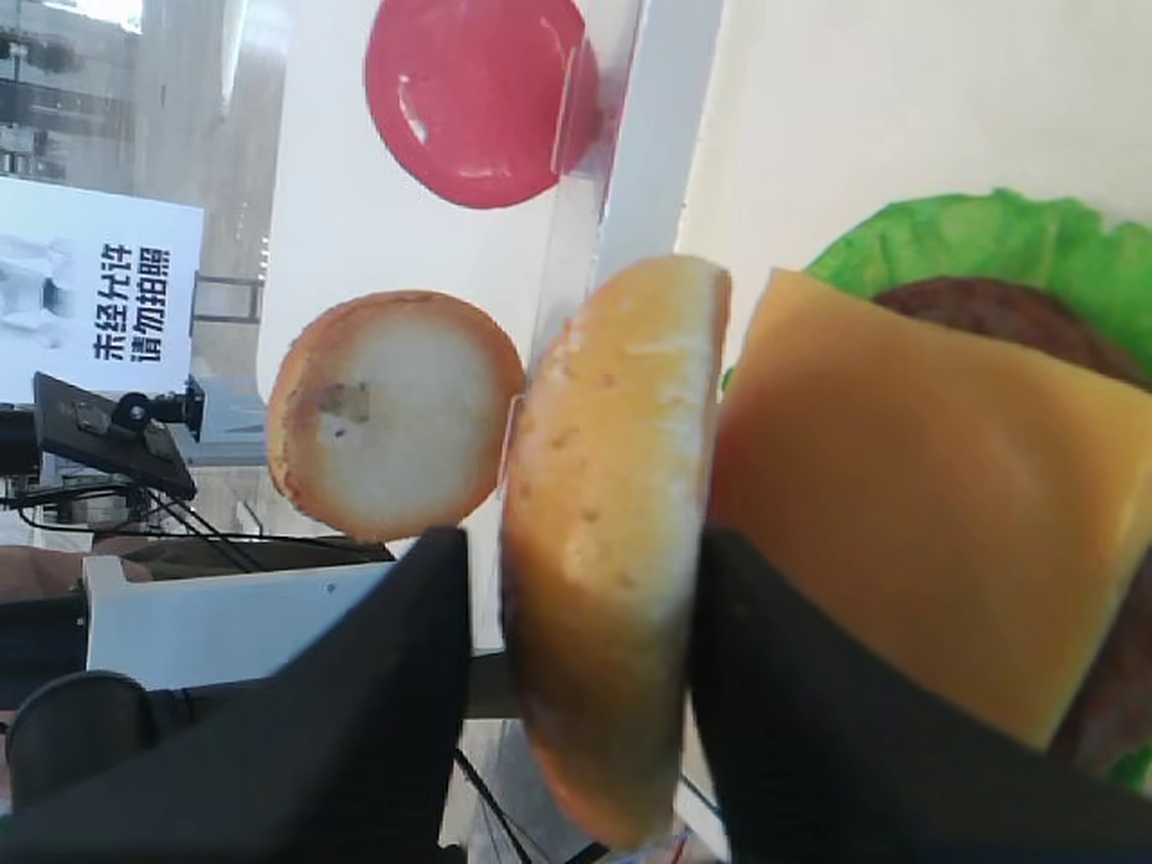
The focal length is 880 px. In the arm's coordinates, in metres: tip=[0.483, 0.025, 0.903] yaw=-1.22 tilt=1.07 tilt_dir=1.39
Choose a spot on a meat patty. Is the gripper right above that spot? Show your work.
Meat patty: pixel (1106, 724)
Spot straight below the gripper: (846, 565)
Gap right in the picture: about 0.034 m
Gap up in the picture: about -0.021 m
Picture right, in the arm's axes = (cos(yaw), sin(yaw)) = (cos(-1.22), sin(-1.22)) = (0.344, -0.939)
Picture up, in the arm's axes = (-sin(yaw), cos(yaw)) = (0.939, 0.344)
Move = gap right * picture right + gap up * picture up = 0.034 * (0.344, -0.939) + (-0.021) * (0.939, 0.344) = (-0.008, -0.039) m
Target = tip + move = (0.483, 0.025) + (-0.008, -0.039) = (0.475, -0.014) m
Length of the move = sqrt((-0.008)^2 + (-0.039)^2) = 0.040 m
Lined up (within 0.02 m)? 0.040 >= 0.02, so no
